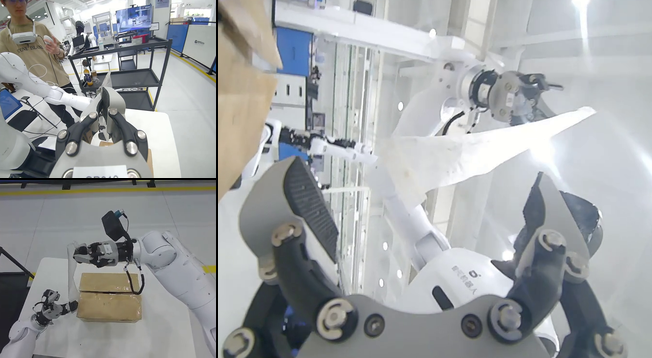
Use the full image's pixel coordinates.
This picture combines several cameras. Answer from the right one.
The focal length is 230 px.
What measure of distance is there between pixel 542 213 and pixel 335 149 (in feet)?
7.154

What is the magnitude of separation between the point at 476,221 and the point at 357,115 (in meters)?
4.668

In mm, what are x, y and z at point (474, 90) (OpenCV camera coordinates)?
(64, -141, 363)

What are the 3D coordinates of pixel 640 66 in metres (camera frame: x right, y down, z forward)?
(2.850, -1.560, 3.026)

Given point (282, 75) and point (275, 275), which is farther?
point (282, 75)

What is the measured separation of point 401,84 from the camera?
21.889 ft

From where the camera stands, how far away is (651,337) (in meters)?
3.064

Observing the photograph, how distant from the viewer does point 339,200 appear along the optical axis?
23.088 feet

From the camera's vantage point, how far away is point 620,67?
3254mm

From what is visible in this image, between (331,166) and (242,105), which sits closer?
(242,105)

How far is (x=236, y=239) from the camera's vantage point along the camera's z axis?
2981mm

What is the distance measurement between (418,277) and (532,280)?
1.693 feet

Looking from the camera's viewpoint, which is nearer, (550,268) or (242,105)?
(550,268)

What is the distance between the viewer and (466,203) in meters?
6.384

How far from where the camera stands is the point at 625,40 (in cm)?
320.5

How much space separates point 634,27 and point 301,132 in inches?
181.92

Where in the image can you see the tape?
(477, 146)

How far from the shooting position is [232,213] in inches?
113.51
